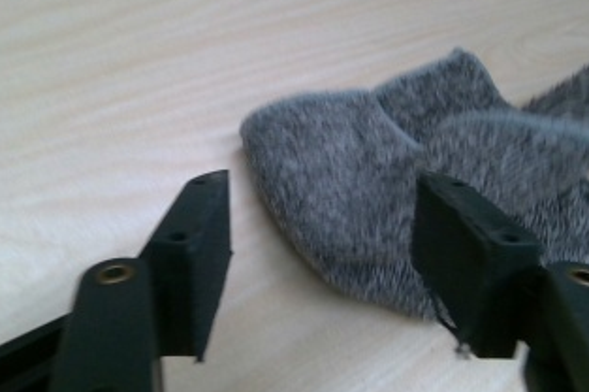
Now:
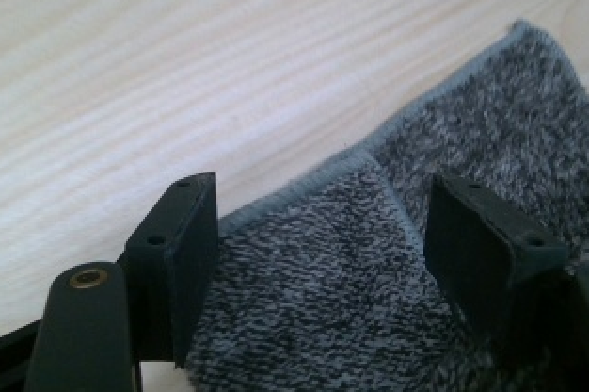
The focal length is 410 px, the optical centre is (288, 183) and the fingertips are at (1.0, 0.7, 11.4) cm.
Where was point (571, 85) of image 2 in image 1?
[490, 87]
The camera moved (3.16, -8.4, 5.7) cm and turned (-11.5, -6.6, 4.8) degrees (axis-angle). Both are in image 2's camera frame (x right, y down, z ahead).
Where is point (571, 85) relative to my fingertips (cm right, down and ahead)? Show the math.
In image 1: (490, 87)
Lens distortion: small
Corrected for the turn = (490, 87) rotated by (11.5, 6.6, -4.8) degrees = (558, -38)
Parallax in y = -38 - 85 = -123 px
Pixels from centre = -38 - 183 = -221 px
Depth = (focal length · move down - pixels from centre · move ahead) / parallax = (410 · (-8.4) - (-221) · 5.7) / (-123) = (-3444 - (-1259.7)) / (-123) = -2184.3 / (-123) = 17.8 cm
Right of the camera ≈ 12.5 cm
Down from the camera ≈ -4.2 cm
From the fingertips = (right, down, depth) - fingertips = (12.5, -4.2, 17.8) - (1.0, 0.7, 11.4) = (11.5, -4.9, 6.4) cm
Would the fingertips close on that exact spot? no
